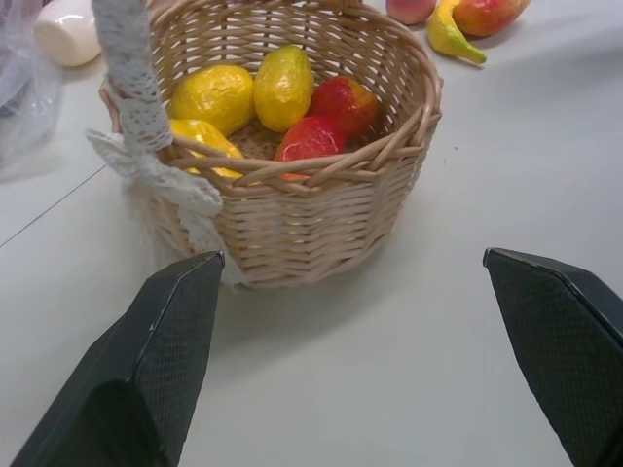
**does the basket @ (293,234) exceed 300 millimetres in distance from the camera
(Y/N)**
N

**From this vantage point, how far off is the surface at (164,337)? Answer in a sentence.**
The surface at (164,337) is at a depth of 64 millimetres.

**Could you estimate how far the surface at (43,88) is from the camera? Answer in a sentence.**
Looking through the camera, the surface at (43,88) is about 368 millimetres away.

